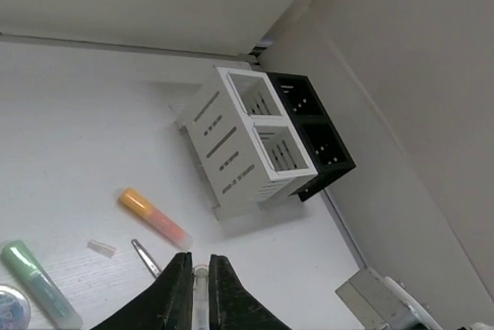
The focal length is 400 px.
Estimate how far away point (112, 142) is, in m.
0.58
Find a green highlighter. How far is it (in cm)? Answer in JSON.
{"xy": [17, 258], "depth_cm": 42.2}
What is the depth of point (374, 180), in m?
0.80
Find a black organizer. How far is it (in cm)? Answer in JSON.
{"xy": [327, 151], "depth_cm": 67.7}
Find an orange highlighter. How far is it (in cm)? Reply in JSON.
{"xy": [130, 198], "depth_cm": 53.1}
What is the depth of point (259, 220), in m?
0.67
